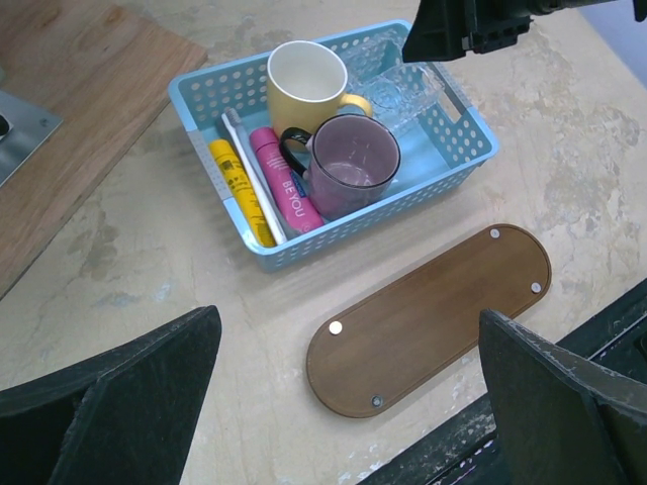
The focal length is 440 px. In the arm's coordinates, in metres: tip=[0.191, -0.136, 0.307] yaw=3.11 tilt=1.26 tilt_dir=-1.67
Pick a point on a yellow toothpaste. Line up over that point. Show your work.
Yellow toothpaste: at (237, 174)
Where the gripper would land: (296, 394)
Offset right in the image ~ -0.079 m
Offset up in the image ~ 0.216 m
Image right, in the arm's axes = (cos(yaw), sin(yaw)) = (cos(3.11), sin(3.11)) = (-1.000, 0.032)
Image up, in the arm's axes = (-sin(yaw), cos(yaw)) = (-0.032, -1.000)
Move = offset right * image right + offset up * image up = -0.079 * (-1.000, 0.032) + 0.216 * (-0.032, -1.000) = (0.072, -0.219) m
New position = tip + move = (0.191, -0.136) + (0.072, -0.219) = (0.263, -0.355) m
Distance to move = sqrt(0.072**2 + (-0.219)**2) = 0.231 m
Lined up before the move (within 0.02 m)? 0.231 >= 0.02, so no
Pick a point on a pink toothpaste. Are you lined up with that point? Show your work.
Pink toothpaste: at (296, 209)
Where the gripper would land: (296, 394)
Offset right in the image ~ -0.014 m
Offset up in the image ~ 0.187 m
Image right, in the arm's axes = (cos(yaw), sin(yaw)) = (cos(3.11), sin(3.11)) = (-1.000, 0.032)
Image up, in the arm's axes = (-sin(yaw), cos(yaw)) = (-0.032, -1.000)
Move = offset right * image right + offset up * image up = -0.014 * (-1.000, 0.032) + 0.187 * (-0.032, -1.000) = (0.008, -0.187) m
New position = tip + move = (0.191, -0.136) + (0.008, -0.187) = (0.199, -0.323) m
Distance to move = sqrt(0.008**2 + (-0.187)**2) = 0.187 m
Lined up (within 0.02 m)? 0.187 >= 0.02, so no
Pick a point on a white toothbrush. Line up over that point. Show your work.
White toothbrush: at (230, 120)
Where the gripper would land: (296, 394)
Offset right in the image ~ -0.094 m
Offset up in the image ~ 0.283 m
Image right, in the arm's axes = (cos(yaw), sin(yaw)) = (cos(3.11), sin(3.11)) = (-1.000, 0.032)
Image up, in the arm's axes = (-sin(yaw), cos(yaw)) = (-0.032, -1.000)
Move = offset right * image right + offset up * image up = -0.094 * (-1.000, 0.032) + 0.283 * (-0.032, -1.000) = (0.085, -0.286) m
New position = tip + move = (0.191, -0.136) + (0.085, -0.286) = (0.276, -0.422) m
Distance to move = sqrt(0.085**2 + (-0.286)**2) = 0.298 m
Lined up before the move (within 0.02 m)? 0.298 >= 0.02, so no
